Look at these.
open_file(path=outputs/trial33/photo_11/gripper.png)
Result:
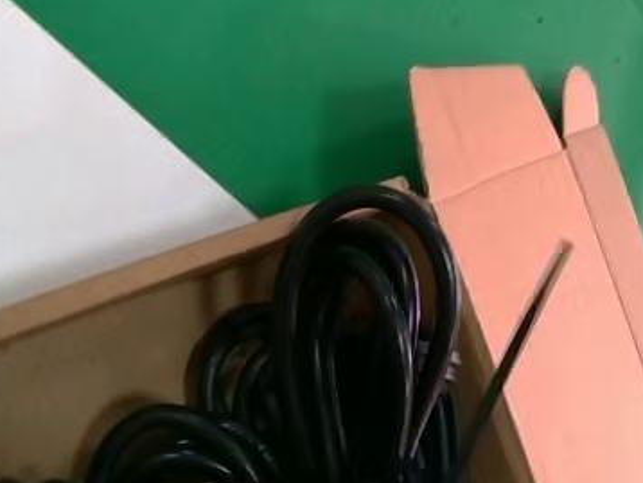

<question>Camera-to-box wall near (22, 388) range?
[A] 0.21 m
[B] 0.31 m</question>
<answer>[A] 0.21 m</answer>
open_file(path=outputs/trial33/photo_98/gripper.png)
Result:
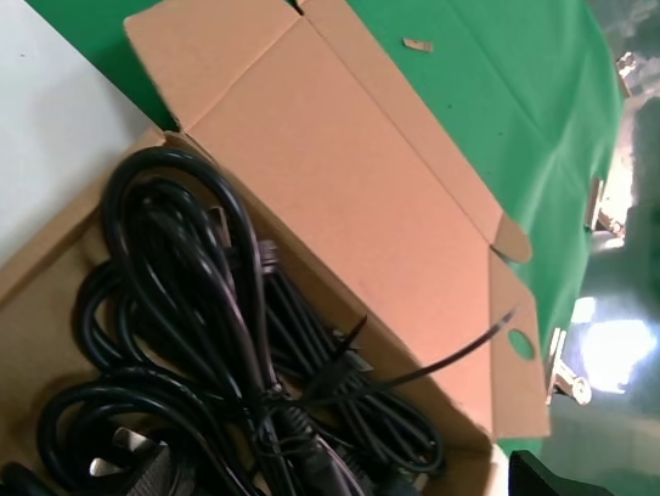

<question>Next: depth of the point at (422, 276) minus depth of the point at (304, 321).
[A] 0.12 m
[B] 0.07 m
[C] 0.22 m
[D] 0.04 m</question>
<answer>[B] 0.07 m</answer>
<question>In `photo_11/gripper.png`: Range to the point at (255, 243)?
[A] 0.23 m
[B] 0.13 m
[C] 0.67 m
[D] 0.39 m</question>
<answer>[A] 0.23 m</answer>
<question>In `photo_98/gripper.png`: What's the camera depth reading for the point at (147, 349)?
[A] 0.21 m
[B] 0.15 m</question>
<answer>[A] 0.21 m</answer>
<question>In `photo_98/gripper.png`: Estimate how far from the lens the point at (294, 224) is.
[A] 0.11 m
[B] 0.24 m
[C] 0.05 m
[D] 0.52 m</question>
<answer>[B] 0.24 m</answer>
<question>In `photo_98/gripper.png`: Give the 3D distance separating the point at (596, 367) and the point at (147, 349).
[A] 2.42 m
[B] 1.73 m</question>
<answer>[A] 2.42 m</answer>
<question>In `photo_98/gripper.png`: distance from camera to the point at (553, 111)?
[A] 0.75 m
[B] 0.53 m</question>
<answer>[B] 0.53 m</answer>
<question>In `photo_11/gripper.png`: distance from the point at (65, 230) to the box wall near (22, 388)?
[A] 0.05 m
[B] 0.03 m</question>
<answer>[A] 0.05 m</answer>
